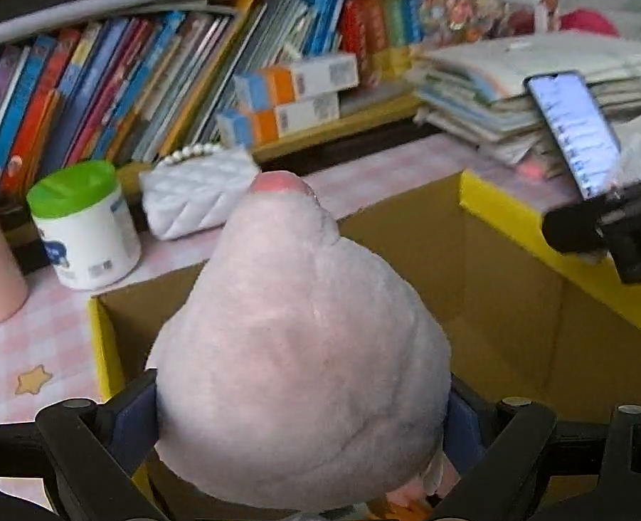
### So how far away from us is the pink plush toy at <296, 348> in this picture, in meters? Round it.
Looks like 0.11m.

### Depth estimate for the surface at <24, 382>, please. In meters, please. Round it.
Roughly 0.38m.

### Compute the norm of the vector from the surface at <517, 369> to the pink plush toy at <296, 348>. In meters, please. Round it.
Best guess: 0.27m.

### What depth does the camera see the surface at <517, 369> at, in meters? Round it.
The surface at <517, 369> sits about 0.33m away.

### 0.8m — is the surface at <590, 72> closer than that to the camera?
yes

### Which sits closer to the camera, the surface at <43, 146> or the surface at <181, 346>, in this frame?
The surface at <181, 346>, I think.

